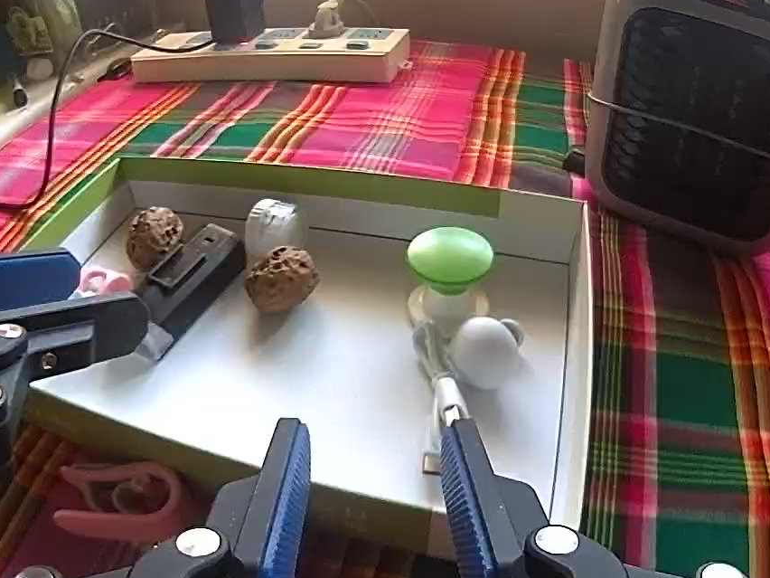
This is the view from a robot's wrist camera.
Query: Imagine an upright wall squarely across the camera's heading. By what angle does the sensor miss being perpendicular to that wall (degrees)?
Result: 47°
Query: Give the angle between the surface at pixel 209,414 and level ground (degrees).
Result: 1°
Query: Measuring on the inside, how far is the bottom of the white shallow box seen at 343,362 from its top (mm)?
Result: 34 mm
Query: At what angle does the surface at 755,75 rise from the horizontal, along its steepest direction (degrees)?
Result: 84°
